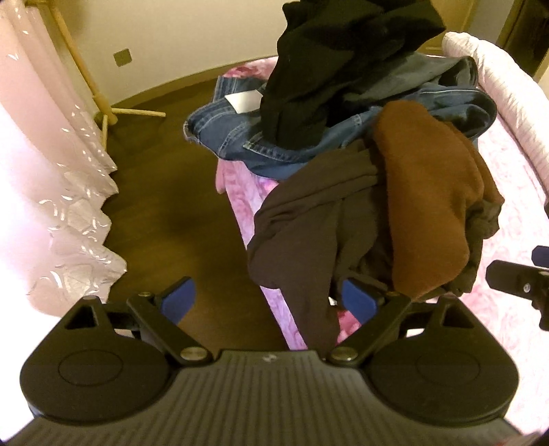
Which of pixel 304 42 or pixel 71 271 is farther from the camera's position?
pixel 71 271

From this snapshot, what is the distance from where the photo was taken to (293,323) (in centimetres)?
47.4

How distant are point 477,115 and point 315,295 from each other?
17.22 inches

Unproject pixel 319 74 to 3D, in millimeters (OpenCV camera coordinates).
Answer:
(59, -178, 270)

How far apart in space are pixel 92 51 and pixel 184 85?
0.591 m

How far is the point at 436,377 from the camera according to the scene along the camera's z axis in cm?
4.4

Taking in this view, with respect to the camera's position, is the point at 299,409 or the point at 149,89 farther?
the point at 149,89

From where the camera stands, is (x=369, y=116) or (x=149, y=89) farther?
(x=149, y=89)

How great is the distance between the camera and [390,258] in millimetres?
301

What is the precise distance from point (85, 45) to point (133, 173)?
735 millimetres

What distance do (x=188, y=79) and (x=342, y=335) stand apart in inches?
56.87

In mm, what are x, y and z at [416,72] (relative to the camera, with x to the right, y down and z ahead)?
(250, -255, 329)

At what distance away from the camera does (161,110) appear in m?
1.184

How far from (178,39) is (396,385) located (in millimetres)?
1449

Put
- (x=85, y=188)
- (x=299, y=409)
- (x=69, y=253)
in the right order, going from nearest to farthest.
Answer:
(x=299, y=409) → (x=69, y=253) → (x=85, y=188)

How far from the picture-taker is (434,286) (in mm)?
266

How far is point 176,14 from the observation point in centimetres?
86.7

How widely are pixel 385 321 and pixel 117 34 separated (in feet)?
4.637

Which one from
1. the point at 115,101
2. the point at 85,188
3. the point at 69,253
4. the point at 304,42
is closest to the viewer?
the point at 304,42

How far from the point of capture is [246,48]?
1221mm

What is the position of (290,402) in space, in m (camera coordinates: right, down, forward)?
(0.004, 0.039, 0.045)

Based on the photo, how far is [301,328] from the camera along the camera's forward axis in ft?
1.110

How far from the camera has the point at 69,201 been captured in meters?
0.620
